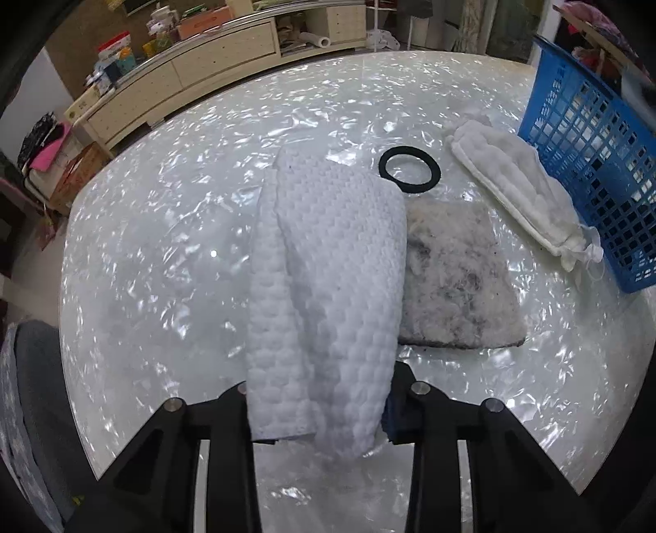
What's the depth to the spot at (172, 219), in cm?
16.8 centimeters.
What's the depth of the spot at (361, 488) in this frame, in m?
0.099 meters.
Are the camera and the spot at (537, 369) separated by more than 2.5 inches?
Yes.
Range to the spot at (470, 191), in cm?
16.3 centimeters.
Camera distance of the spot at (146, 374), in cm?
12.5 centimeters.
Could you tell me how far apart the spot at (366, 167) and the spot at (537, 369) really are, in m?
0.187 meters.
